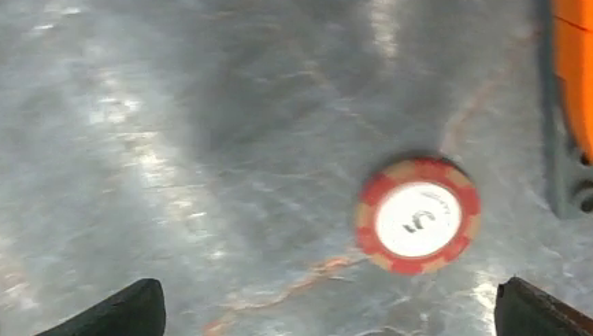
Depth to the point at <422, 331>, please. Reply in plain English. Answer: The point at <422, 331> sits 20.9 cm from the camera.
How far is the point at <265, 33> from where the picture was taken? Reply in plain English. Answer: The camera is separated from the point at <265, 33> by 16.5 cm.
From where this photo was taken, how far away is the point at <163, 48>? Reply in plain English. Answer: The point at <163, 48> sits 16.7 cm from the camera.
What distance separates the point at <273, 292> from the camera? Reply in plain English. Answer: From where the picture was taken, the point at <273, 292> is about 20.2 cm away.
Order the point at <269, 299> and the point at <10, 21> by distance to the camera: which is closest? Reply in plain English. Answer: Between the point at <269, 299> and the point at <10, 21>, the one more in the foreground is the point at <10, 21>.
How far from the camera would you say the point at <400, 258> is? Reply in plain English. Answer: The depth of the point at <400, 258> is 19.3 cm.
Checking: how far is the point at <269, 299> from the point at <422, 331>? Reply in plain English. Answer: The distance separating the point at <269, 299> and the point at <422, 331> is roughly 5.7 cm.
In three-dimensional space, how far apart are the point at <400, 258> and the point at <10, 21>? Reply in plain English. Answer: Going straight from the point at <400, 258> to the point at <10, 21> covers 13.2 cm.
